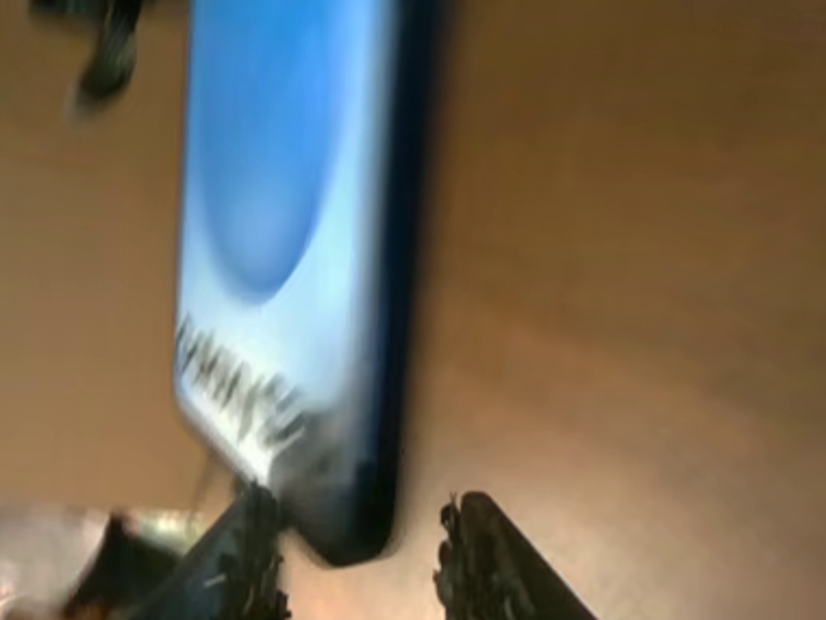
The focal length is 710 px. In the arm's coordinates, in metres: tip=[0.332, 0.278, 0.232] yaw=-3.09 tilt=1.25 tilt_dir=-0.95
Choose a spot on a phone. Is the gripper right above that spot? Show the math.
Phone: pixel (281, 246)
Going straight down, the gripper lands at: (372, 522)
Gap right in the image ≈ 0.007 m (as if seen from straight overhead; perspective puts the point's pixel left of the landing spot)
Gap up in the image ≈ 0.034 m
Image right, in the arm's axes = (cos(yaw), sin(yaw)) = (cos(-3.09), sin(-3.09)) = (-0.999, -0.052)
Image up, in the arm's axes = (-sin(yaw), cos(yaw)) = (0.052, -0.999)
Move = gap right * image right + gap up * image up = 0.007 * (-0.999, -0.052) + 0.034 * (0.052, -0.999) = (-0.005, -0.034) m
Goal = tip + move = (0.332, 0.278) + (-0.005, -0.034) = (0.327, 0.244) m
Distance to move = sqrt((-0.005)^2 + (-0.034)^2) = 0.034 m
Lined up (within 0.02 m)? 0.034 >= 0.02, so no
